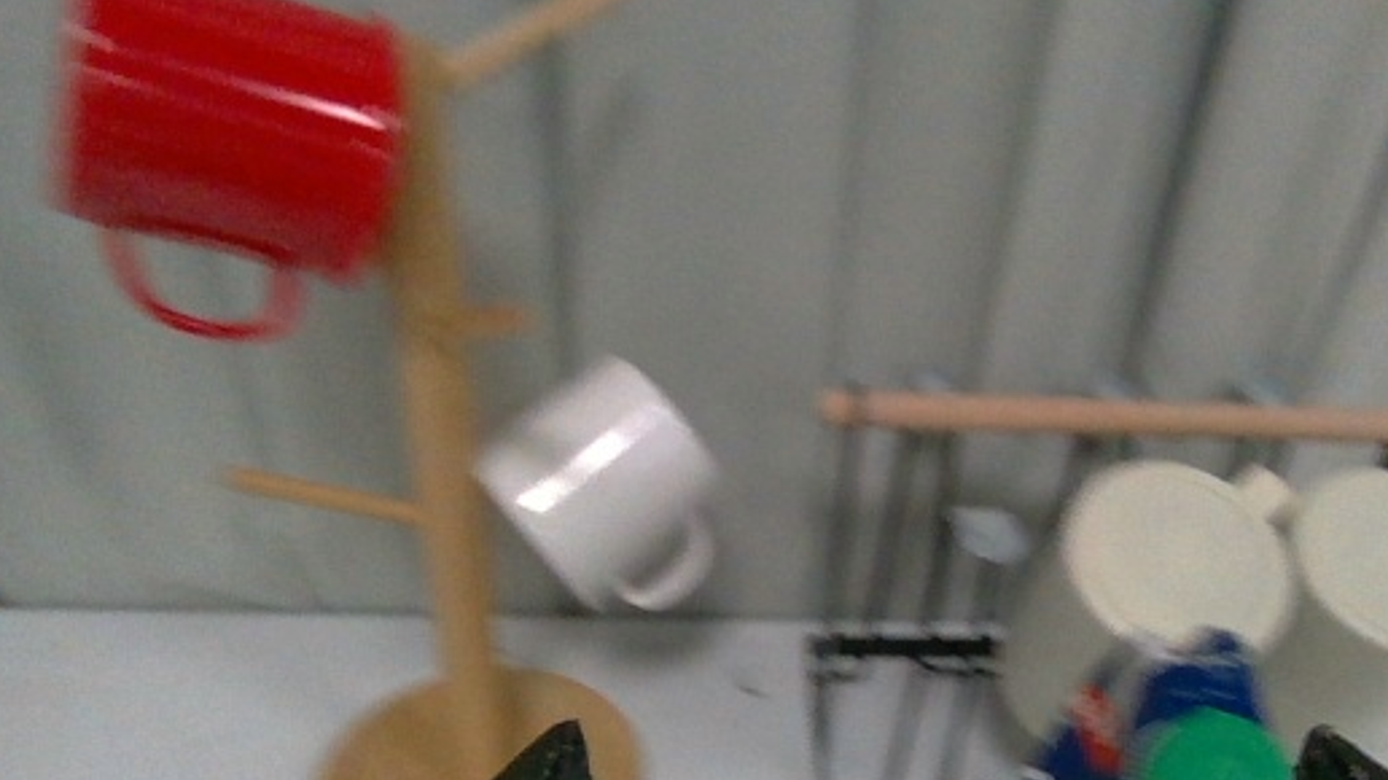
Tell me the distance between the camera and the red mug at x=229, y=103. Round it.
approximately 25 cm
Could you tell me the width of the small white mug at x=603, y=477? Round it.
approximately 7 cm
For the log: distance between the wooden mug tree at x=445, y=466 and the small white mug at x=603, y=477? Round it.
approximately 5 cm
